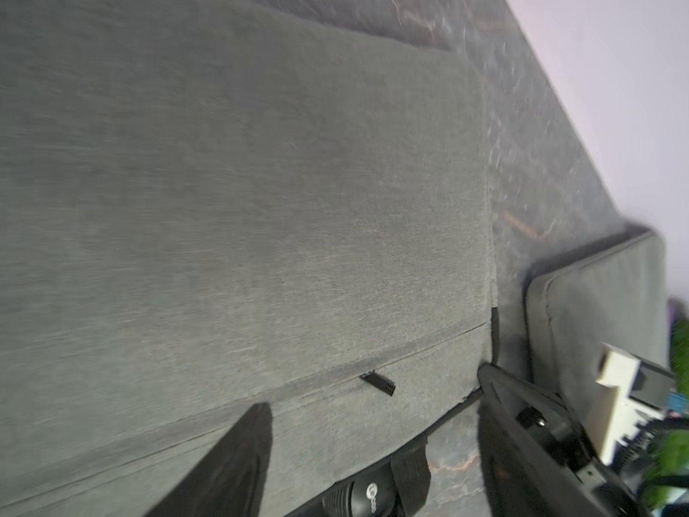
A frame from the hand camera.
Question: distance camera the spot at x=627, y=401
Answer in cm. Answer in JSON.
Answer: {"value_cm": 21.3}

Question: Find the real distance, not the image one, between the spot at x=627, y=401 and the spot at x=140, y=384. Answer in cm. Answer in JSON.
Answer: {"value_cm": 33.7}

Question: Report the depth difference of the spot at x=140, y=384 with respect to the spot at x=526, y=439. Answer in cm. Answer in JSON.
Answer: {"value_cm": 8.5}

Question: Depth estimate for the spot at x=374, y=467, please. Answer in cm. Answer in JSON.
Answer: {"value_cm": 21.2}

